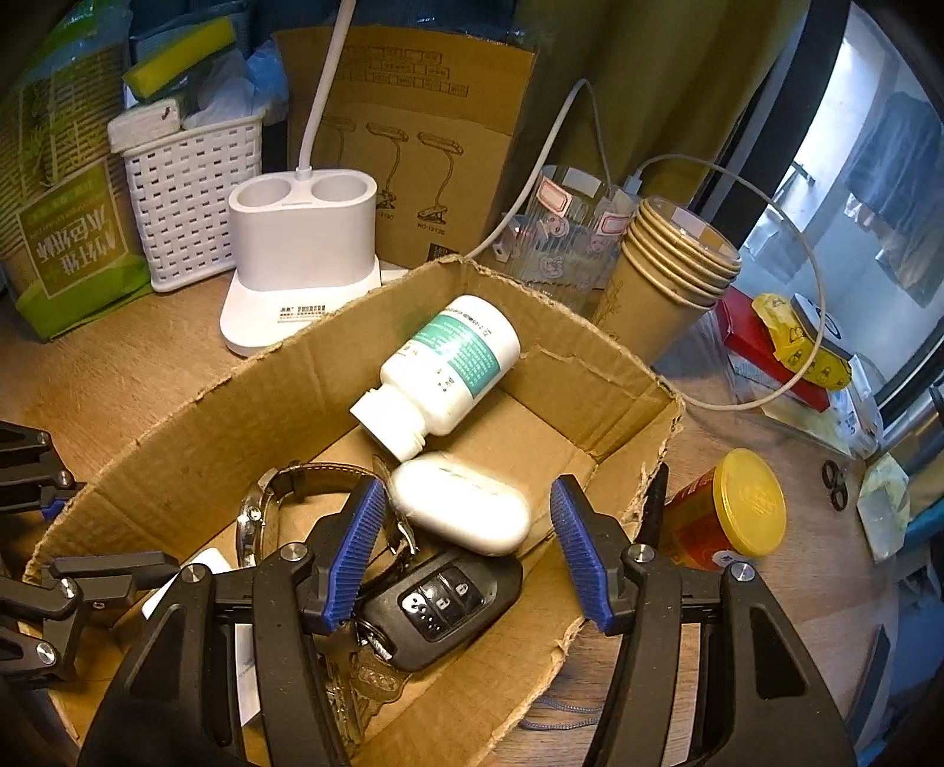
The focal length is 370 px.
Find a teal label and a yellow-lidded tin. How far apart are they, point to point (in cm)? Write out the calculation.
Teal label: at (460, 347), depth ≈ 15.2 cm
Yellow-lidded tin: at (729, 517), depth ≈ 11.8 cm
Gap across the image ≈ 13.6 cm
Depth gap = 15.2 − 11.8 = 3.4 cm
Total distance = √(gap across the image² + depth gap²) = √(13.6² + 3.4²) = 14.0 cm
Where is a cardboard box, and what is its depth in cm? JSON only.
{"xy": [578, 408], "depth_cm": 17.8}
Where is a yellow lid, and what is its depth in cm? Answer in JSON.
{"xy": [749, 496], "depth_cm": 12.5}
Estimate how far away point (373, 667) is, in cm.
10.5
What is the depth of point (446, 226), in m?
0.226
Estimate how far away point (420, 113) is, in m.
0.167
